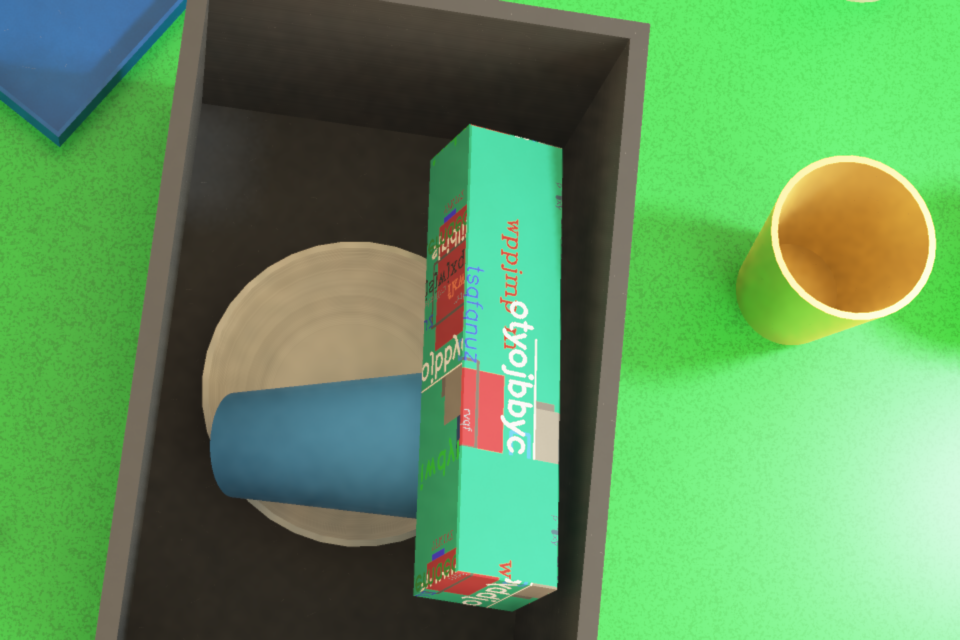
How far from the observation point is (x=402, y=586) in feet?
3.381

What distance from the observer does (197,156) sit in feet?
3.494

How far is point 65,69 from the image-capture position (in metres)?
1.065

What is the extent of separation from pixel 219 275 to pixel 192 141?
0.300 feet

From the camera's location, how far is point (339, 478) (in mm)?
939

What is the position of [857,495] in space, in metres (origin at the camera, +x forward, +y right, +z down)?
(1.078, 0.190, 0.089)

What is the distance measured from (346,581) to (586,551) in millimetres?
187

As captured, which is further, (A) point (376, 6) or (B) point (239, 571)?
(B) point (239, 571)

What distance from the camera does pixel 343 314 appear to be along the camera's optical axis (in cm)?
105.1

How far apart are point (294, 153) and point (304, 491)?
201 mm

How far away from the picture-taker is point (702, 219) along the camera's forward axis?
3.610ft

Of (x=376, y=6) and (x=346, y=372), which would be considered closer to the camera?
(x=376, y=6)

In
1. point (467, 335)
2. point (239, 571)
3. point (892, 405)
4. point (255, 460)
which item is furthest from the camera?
point (892, 405)

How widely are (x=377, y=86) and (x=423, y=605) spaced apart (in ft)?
0.821

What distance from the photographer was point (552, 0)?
3.662ft

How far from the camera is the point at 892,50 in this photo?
113.9 centimetres

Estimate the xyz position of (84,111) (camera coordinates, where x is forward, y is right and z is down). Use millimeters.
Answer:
(1052, -195, -103)

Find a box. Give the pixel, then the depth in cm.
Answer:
(491, 373), 89.0 cm
